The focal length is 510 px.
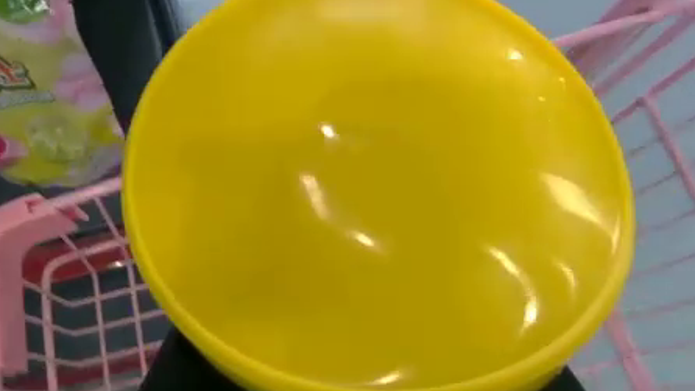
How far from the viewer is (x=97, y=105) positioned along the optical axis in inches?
16.11

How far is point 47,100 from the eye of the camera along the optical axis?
0.387 meters

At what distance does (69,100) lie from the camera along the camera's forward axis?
0.393m

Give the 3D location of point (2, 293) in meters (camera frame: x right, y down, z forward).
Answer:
(-0.167, 0.047, 0.232)

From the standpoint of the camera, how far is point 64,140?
42.3 cm

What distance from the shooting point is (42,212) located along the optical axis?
0.816ft

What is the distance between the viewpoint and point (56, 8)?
0.338 m

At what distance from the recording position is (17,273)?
0.811 feet

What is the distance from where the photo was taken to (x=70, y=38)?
13.81 inches

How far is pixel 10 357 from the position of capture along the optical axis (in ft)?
0.737
